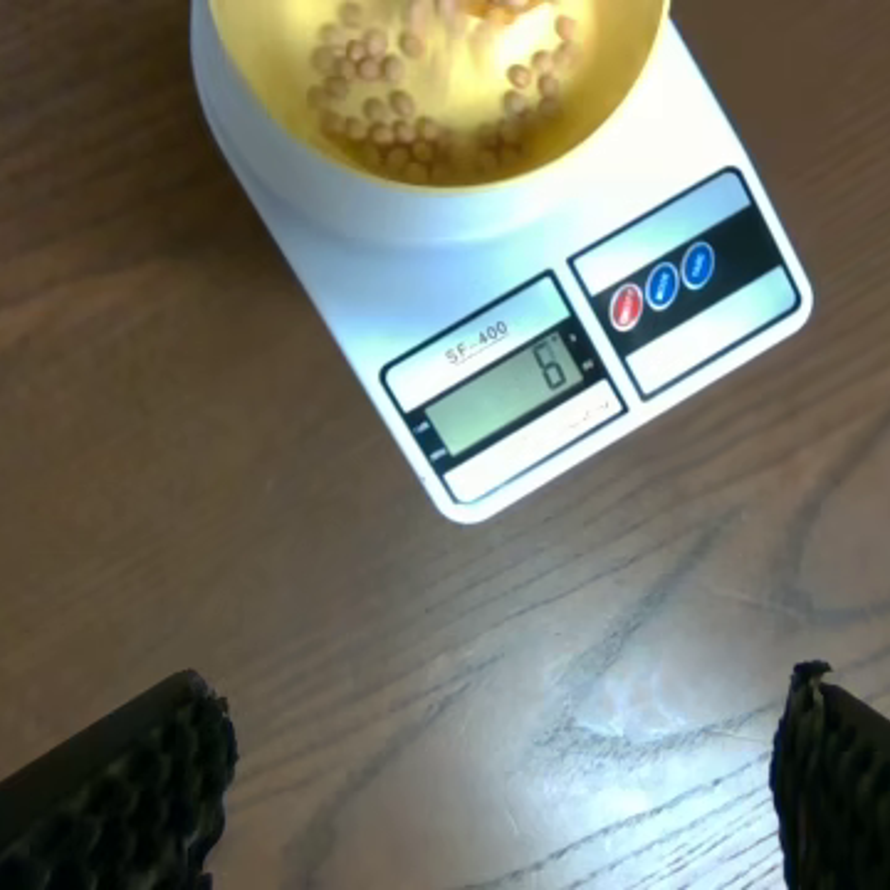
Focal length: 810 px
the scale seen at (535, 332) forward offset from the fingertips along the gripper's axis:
0.187 m
